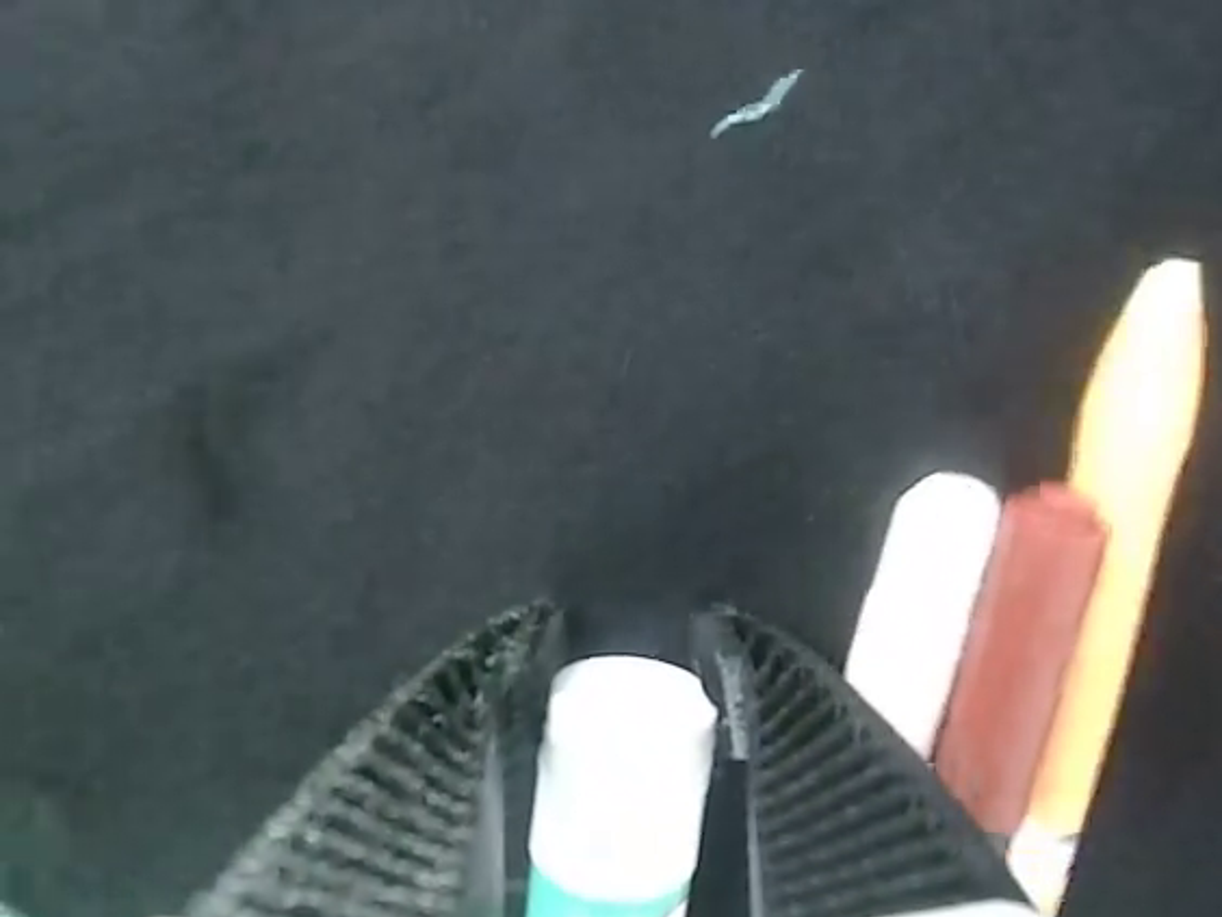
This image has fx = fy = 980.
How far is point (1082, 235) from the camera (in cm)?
11.6
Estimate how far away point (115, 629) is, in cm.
12.9
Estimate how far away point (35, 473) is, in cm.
12.4
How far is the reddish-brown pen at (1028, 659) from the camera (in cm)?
12.0
